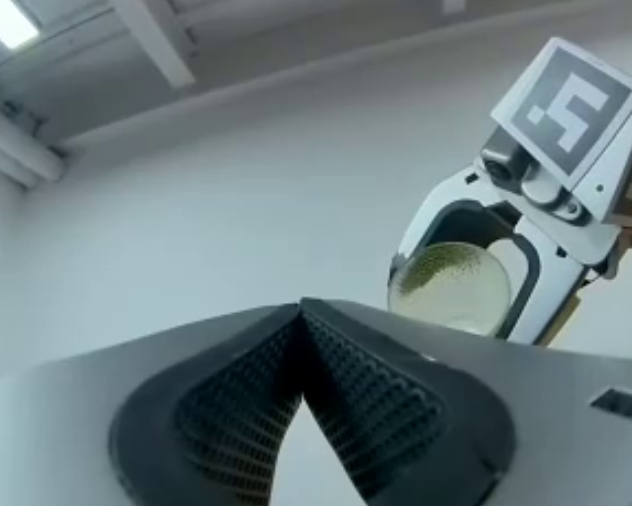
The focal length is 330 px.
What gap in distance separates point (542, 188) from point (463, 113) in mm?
1373

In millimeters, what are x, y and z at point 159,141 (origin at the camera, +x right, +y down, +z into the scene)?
(-862, -563, 1632)

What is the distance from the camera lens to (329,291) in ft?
4.254

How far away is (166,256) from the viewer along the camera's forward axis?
57.76 inches

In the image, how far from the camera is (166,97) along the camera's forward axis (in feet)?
5.015

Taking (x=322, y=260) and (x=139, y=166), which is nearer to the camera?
(x=322, y=260)

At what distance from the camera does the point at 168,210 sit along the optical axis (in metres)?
1.526

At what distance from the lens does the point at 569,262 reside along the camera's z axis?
0.170 meters

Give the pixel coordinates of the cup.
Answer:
[459,284]

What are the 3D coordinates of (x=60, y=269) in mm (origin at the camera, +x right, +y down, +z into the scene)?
(-1346, 180, 1577)

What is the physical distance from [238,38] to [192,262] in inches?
45.60

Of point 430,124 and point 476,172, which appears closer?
point 476,172

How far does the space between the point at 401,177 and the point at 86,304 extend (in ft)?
5.185

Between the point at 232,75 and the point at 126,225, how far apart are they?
0.931 metres

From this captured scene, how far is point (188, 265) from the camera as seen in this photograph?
4.715 feet

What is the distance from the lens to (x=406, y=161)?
4.383 ft

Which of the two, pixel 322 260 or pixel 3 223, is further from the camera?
pixel 3 223

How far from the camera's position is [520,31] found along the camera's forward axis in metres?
1.288
